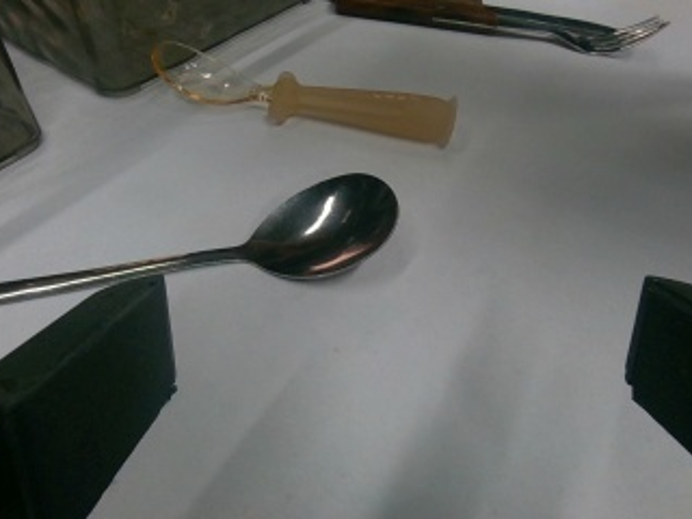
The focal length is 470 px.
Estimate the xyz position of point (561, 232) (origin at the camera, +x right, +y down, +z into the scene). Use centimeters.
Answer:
(8.6, -1.1, 18.5)

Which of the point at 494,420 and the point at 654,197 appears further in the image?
the point at 654,197

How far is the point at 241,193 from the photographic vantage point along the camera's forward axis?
0.177 meters

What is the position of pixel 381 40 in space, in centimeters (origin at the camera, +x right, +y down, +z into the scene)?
(2.0, -12.4, 26.3)

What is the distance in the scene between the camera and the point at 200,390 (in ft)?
0.423

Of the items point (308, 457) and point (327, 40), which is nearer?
point (308, 457)

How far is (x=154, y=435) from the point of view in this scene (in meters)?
0.120

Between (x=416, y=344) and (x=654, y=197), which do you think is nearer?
(x=416, y=344)

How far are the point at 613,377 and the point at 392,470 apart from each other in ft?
0.261

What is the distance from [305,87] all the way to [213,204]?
0.070 meters

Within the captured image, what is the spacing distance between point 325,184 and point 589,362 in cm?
10.4

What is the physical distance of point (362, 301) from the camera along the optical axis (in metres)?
0.153

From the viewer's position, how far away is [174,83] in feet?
0.675

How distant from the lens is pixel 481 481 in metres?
0.123

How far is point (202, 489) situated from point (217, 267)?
0.222 feet

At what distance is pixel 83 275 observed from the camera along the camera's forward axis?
146 millimetres

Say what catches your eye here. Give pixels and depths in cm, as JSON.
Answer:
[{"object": "steel spoon", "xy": [325, 223], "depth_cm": 15.5}, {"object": "fork", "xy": [593, 29], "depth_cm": 29.2}, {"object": "orange handle", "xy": [364, 102], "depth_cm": 20.0}]

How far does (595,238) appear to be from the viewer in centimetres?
18.5
